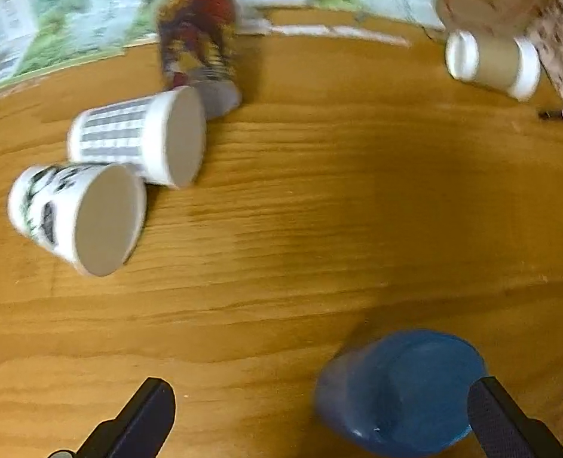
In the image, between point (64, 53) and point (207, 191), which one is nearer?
point (207, 191)

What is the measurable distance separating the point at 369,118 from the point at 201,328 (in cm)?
21.8

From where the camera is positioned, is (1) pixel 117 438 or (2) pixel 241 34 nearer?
(1) pixel 117 438

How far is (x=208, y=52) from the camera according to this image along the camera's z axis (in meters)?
0.246

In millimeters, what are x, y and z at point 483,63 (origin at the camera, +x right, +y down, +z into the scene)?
(192, -172, 298)

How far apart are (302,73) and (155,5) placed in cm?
15.1

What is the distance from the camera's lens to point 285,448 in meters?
0.198

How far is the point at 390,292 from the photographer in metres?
0.242

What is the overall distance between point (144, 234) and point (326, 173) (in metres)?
0.141

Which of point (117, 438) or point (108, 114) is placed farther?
point (108, 114)

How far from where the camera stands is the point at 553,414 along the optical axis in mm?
206

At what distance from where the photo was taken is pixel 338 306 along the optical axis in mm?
236

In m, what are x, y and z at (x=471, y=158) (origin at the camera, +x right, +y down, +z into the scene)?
(0.167, -0.068, 0.295)

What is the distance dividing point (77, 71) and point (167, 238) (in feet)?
0.770

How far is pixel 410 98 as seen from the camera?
31.8 cm

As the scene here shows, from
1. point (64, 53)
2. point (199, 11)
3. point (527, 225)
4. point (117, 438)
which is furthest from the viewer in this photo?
point (64, 53)

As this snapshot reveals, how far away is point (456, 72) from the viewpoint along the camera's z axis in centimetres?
32.7

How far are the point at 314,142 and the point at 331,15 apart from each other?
0.638ft

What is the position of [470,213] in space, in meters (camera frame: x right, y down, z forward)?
(0.153, -0.016, 0.272)

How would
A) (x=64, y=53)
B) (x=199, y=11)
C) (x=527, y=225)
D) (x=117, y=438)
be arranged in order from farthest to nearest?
(x=64, y=53)
(x=527, y=225)
(x=199, y=11)
(x=117, y=438)

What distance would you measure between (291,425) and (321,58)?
1.039ft

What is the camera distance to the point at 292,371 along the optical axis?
218mm

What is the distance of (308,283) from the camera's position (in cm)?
24.2
